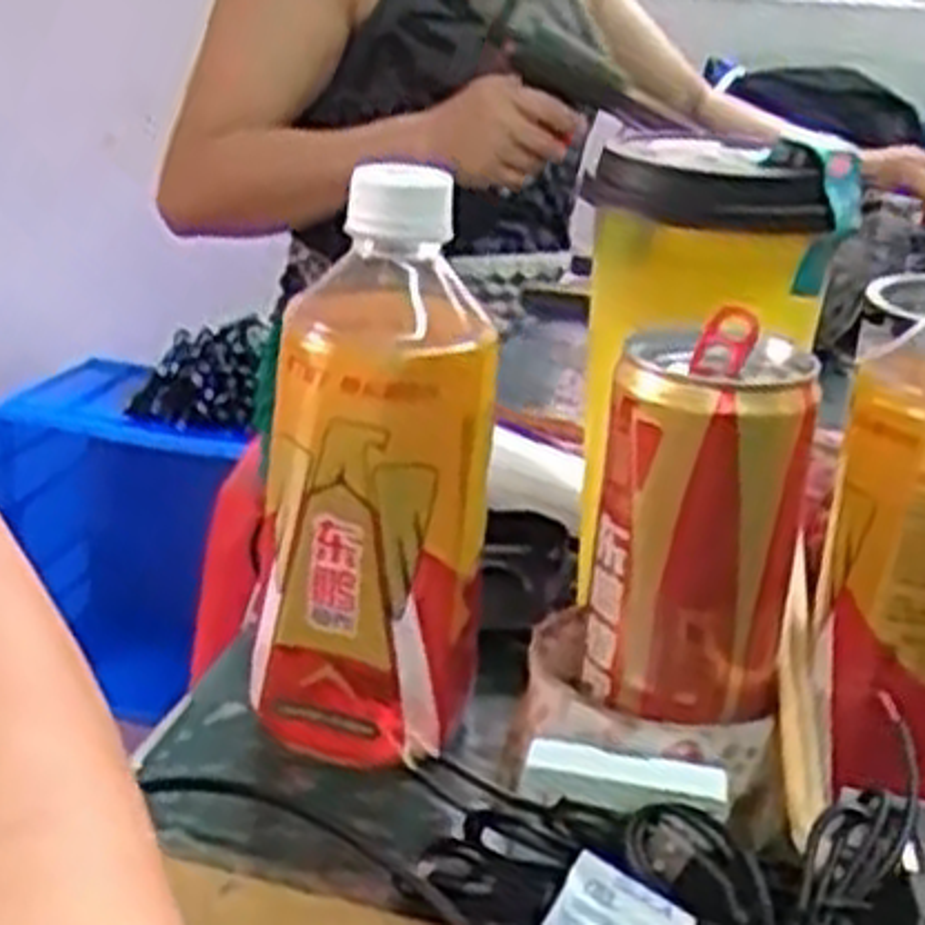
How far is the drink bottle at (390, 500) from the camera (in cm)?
47.7
